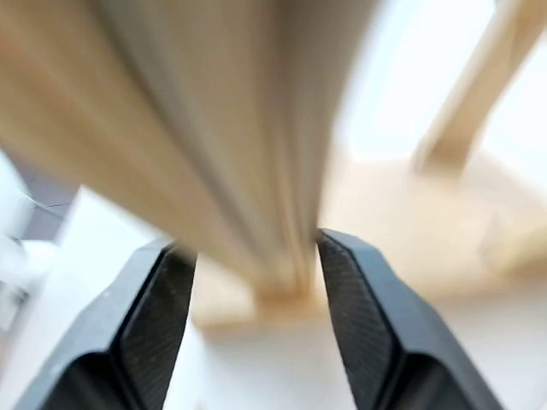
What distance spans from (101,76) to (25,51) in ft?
0.037

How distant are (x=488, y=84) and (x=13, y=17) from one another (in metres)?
0.200

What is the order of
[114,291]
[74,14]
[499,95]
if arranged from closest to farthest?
[74,14]
[114,291]
[499,95]

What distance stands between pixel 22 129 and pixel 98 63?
2.1cm

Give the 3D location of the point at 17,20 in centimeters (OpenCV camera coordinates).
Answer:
(-3.8, -3.1, 3.8)

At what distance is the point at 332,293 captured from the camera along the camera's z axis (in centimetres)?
8.0

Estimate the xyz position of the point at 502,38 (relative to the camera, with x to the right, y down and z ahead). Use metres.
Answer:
(0.116, -0.090, 0.125)

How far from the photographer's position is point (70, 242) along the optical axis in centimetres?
21.2

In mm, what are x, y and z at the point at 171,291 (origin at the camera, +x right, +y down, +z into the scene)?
(-27, 20, 72)

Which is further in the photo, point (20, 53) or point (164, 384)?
point (164, 384)

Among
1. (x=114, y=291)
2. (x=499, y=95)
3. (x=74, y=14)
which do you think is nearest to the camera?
(x=74, y=14)

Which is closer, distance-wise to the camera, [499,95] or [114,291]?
[114,291]

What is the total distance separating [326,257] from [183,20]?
0.068 m

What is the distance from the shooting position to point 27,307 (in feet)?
0.586

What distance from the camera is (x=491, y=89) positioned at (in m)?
0.146

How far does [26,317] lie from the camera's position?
0.174m

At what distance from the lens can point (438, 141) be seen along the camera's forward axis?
0.186 m

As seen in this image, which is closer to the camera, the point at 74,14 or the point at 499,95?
the point at 74,14

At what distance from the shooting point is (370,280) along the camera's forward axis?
6.2 centimetres

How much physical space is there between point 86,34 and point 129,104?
0.012 meters

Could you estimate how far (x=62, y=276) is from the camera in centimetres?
19.1

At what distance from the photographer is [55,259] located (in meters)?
0.202
